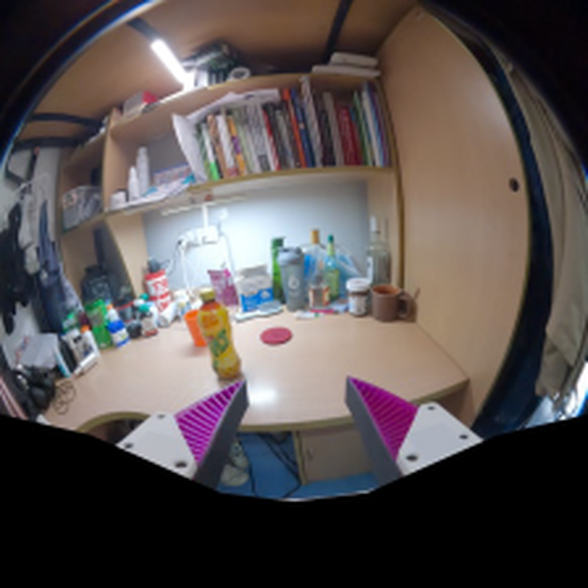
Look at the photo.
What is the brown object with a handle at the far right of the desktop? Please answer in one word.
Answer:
Mug
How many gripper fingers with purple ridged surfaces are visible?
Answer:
Two gripper fingers
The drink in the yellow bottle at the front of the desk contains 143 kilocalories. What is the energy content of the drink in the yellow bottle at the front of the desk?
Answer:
143 kilocalories
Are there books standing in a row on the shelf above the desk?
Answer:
Yes, a row of books stands on the shelf above the desk.
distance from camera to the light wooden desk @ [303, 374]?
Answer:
Around 491 mm.
